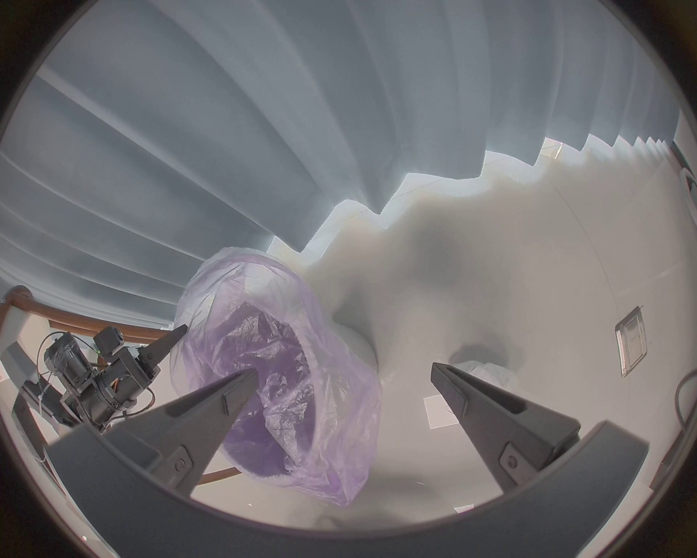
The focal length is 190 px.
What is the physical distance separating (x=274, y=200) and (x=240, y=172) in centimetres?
8.5

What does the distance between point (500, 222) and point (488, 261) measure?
9.0cm

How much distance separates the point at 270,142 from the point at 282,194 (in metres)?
0.101

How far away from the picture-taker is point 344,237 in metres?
0.457

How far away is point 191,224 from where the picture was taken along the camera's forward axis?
32.9 cm

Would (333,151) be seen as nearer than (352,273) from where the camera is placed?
Yes

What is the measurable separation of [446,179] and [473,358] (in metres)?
0.381

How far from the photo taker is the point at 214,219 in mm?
366

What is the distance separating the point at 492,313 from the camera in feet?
0.920

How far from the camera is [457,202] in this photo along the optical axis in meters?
0.354

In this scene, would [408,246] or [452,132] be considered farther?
[408,246]

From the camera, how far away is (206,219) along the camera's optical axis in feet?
1.150

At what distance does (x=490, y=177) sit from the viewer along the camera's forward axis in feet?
1.075

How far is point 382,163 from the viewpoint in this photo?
0.305 metres

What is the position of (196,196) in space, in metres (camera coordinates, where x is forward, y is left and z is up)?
(0.312, 0.320, 0.174)

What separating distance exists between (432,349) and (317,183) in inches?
16.02

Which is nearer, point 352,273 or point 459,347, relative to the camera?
point 459,347

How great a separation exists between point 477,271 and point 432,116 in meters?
0.286

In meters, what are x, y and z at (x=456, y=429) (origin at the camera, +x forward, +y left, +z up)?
(0.249, -0.195, -0.268)

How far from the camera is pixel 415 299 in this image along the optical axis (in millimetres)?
350

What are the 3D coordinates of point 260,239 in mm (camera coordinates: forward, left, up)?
(487, 240, 110)
